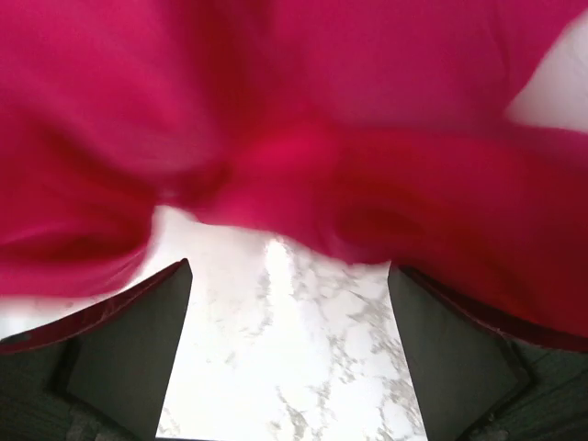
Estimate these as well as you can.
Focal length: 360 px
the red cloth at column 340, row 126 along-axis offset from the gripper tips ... 0.164 metres
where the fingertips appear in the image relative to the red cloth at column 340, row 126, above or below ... below
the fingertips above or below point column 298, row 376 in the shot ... above
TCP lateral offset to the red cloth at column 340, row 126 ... 0.042 metres right
